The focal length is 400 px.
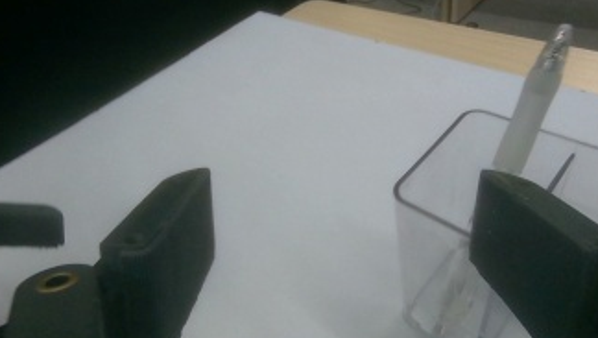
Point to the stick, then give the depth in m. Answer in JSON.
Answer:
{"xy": [532, 102], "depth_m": 0.148}

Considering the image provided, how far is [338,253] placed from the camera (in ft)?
0.830

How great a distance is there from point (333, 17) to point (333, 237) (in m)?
0.364

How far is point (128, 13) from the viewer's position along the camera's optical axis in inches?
34.69

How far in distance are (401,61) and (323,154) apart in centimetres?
14.3

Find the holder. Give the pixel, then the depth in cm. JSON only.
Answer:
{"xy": [451, 268], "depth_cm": 15.0}

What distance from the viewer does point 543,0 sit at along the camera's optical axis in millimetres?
1690

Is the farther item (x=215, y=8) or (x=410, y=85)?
(x=215, y=8)

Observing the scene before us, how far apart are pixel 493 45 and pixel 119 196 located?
15.54 inches

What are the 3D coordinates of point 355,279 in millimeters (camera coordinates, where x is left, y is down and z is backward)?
(-33, 66, -238)

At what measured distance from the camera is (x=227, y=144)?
0.352 m

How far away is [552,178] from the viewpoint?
161 millimetres

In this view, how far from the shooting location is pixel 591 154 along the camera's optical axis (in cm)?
14.6

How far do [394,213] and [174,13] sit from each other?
0.872 metres

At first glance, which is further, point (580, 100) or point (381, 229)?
point (580, 100)

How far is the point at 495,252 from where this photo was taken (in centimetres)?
9.0

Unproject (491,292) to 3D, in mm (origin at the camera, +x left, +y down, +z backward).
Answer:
(-69, 44, -142)

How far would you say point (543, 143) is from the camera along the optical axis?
156mm

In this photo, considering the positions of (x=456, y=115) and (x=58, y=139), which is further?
(x=58, y=139)
